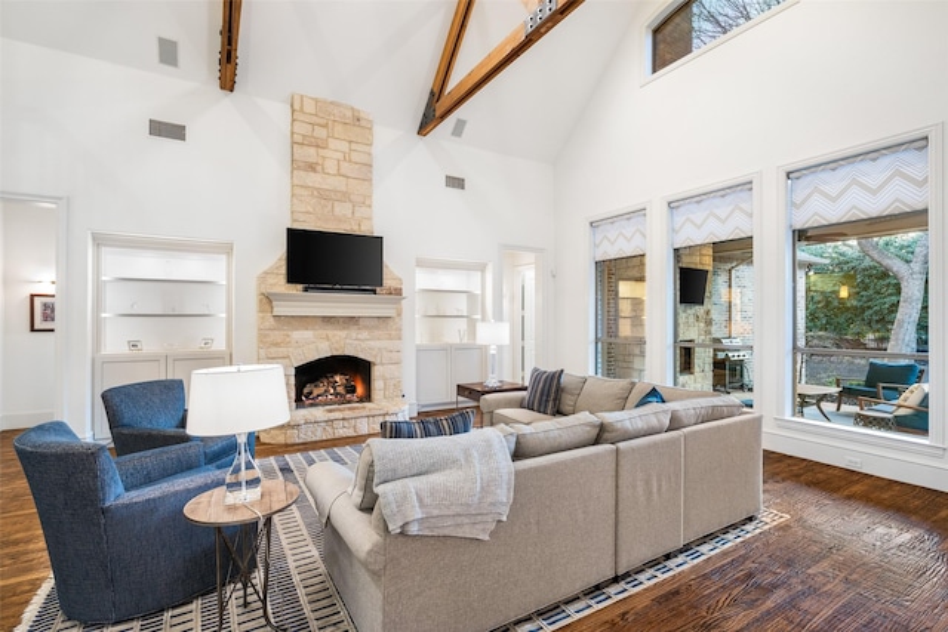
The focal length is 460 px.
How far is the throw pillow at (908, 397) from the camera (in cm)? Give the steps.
Opposite edges: (892, 413), (928, 383)
Actual size ≈ 38.6 cm
Size in pixels = √((928 - 892)² + (413 - 383)²) = 47 px
Distance = focal length × actual size / size in pixels = 460 × 38.6 / 47 = 377.8 cm
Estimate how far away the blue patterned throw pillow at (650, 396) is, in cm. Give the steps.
Opposite edges: (635, 405), (665, 401)
Actual size ≈ 23.2 cm
Size in pixels = √((665 - 635)² + (405 - 401)²) = 30 px
Distance = focal length × actual size / size in pixels = 460 × 23.2 / 30 = 355.7 cm
